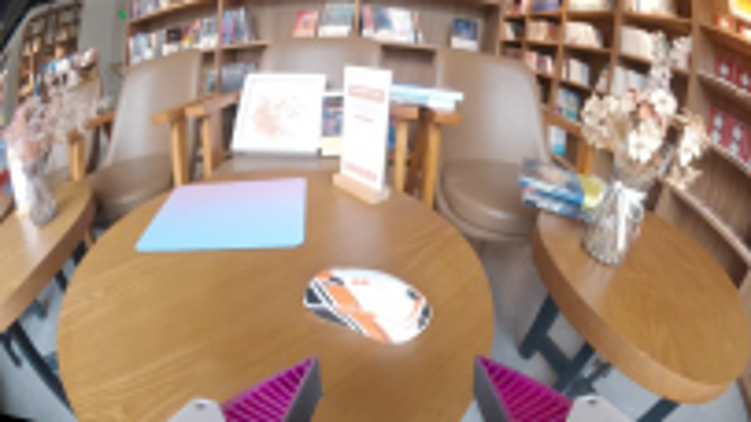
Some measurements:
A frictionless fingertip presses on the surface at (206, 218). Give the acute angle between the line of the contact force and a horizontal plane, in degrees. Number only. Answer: 90
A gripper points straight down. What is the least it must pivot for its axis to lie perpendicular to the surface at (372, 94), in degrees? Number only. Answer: 89
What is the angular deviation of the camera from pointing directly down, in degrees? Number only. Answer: 61
